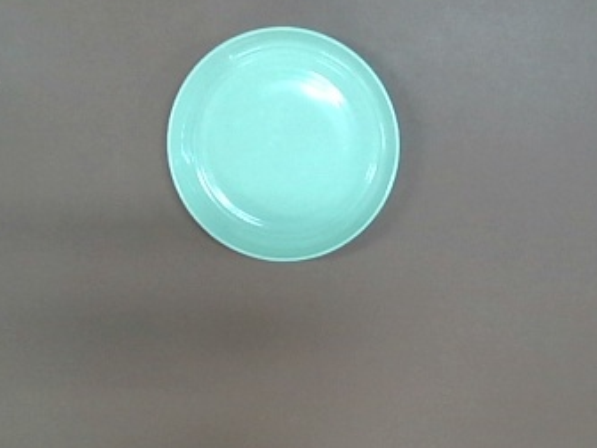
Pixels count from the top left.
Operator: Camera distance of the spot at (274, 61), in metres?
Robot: 0.595 m
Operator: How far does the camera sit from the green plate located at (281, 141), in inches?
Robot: 23.9 in
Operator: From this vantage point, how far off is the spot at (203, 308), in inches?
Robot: 25.3 in
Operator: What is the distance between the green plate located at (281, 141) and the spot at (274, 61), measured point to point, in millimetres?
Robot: 69 mm
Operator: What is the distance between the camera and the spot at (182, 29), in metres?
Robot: 0.604 m
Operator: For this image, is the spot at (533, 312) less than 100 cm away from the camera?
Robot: yep
